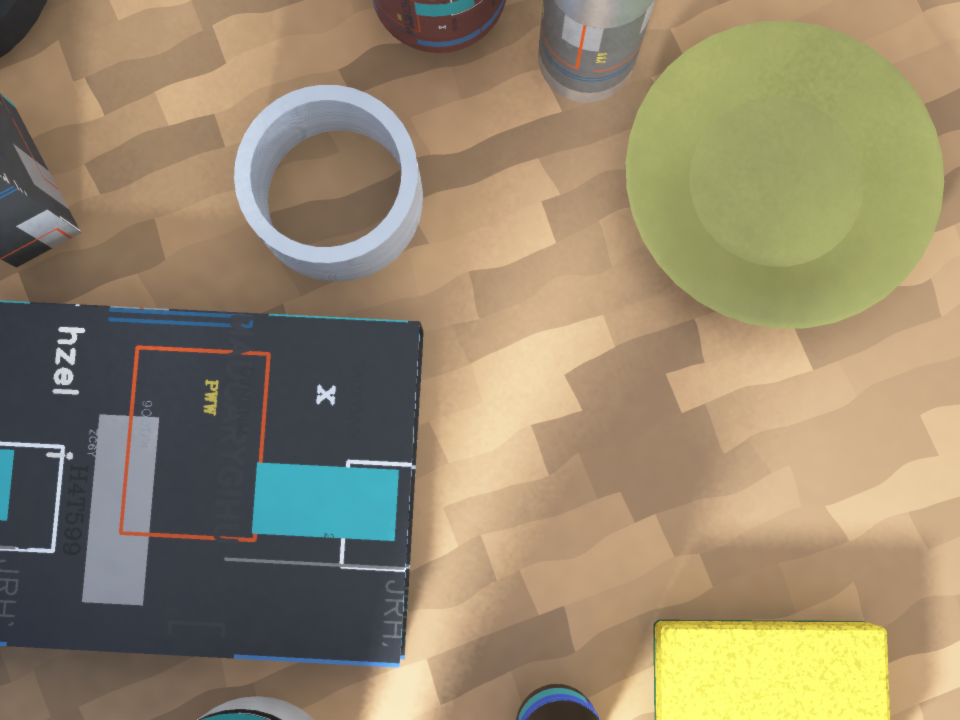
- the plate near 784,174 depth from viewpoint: 634 millimetres.
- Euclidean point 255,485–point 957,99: 427 millimetres.
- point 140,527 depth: 583 millimetres.
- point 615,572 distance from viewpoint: 611 millimetres.
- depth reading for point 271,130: 601 millimetres.
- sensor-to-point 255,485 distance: 586 millimetres.
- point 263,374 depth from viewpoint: 593 millimetres.
